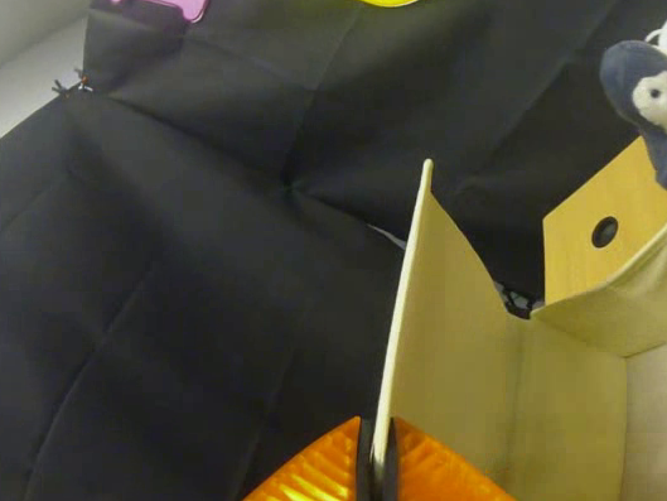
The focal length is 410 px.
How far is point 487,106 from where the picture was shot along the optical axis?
2.188ft

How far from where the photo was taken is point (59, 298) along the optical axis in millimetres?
637

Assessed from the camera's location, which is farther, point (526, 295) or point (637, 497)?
point (526, 295)

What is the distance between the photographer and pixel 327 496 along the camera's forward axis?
8.8 cm

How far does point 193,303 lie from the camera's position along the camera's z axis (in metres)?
0.725

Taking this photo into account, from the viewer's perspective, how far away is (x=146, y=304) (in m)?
0.693

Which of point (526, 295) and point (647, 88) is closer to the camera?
point (647, 88)

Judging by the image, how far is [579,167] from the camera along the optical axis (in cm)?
67.3

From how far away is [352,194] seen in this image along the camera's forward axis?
91.3 centimetres

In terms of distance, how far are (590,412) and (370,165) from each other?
0.687 m

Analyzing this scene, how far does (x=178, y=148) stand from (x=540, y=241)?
85.5cm

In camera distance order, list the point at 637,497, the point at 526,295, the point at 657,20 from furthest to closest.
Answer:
the point at 526,295
the point at 657,20
the point at 637,497

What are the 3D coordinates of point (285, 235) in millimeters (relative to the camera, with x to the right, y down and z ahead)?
(-101, -36, 859)

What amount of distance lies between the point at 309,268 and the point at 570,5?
0.745 metres

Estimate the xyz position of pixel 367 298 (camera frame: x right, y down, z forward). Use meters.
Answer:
(0.069, 0.113, 0.839)

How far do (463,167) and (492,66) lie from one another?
24.2 cm

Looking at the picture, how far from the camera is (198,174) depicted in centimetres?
87.1
